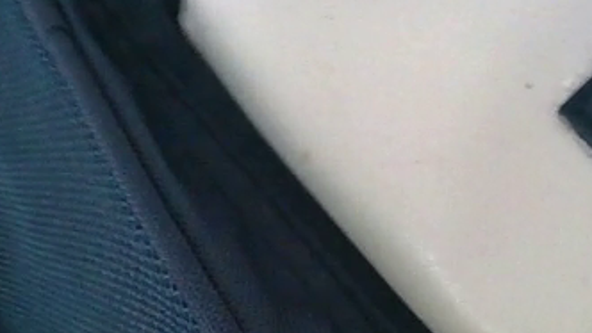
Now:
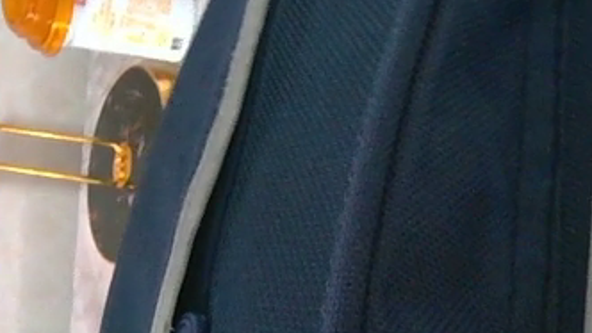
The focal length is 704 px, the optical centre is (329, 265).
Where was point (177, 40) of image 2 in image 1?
out of view
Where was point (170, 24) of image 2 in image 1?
out of view
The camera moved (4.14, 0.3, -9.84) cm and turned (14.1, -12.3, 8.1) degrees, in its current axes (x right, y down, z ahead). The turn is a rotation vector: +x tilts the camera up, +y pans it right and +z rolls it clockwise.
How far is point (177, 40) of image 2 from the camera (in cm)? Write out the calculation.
In image 1: out of view, so can't triangulate
Estimated depth ≈ 50.1 cm
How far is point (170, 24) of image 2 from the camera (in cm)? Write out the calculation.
In image 1: out of view, so can't triangulate
Estimated depth ≈ 49.4 cm
